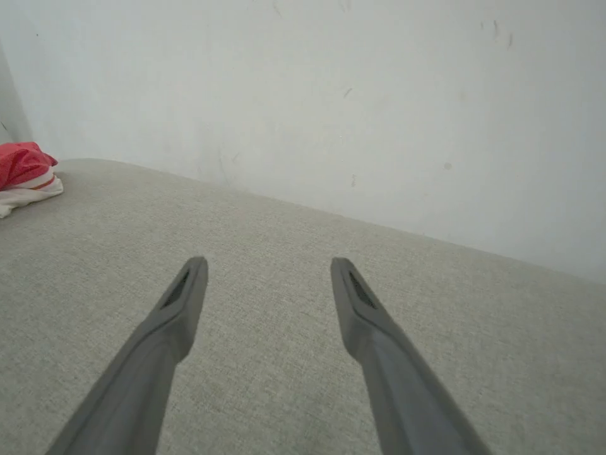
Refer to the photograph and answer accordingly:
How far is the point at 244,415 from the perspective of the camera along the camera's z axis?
0.486ft

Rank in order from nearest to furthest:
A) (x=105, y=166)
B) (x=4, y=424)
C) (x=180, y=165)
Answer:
(x=4, y=424) → (x=105, y=166) → (x=180, y=165)

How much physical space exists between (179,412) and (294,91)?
45.5 centimetres

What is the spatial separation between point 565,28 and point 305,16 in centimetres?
29.9

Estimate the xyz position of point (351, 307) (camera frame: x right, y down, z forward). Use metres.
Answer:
(0.013, 0.022, 0.086)

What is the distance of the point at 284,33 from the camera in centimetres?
44.9

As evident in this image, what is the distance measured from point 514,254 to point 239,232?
393 millimetres

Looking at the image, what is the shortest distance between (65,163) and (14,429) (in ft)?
1.645

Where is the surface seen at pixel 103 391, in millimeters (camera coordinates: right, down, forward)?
(-39, 33, 57)

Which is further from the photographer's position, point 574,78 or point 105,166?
point 105,166

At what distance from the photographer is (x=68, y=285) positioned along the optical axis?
210 mm

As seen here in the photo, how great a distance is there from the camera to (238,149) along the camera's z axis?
0.577 meters

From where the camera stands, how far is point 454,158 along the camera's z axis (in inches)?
17.26

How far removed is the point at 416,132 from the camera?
0.442 metres

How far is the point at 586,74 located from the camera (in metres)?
0.346

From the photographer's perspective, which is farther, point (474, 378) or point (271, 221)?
point (271, 221)

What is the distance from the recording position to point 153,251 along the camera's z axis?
254 millimetres

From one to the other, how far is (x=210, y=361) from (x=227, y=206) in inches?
8.44

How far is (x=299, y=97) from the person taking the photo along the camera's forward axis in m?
0.485

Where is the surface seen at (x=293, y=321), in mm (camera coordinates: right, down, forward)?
(-6, 61, 202)

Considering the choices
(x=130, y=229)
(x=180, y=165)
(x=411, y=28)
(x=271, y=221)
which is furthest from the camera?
(x=180, y=165)

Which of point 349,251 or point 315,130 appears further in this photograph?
point 315,130

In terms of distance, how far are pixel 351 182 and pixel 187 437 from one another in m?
0.433
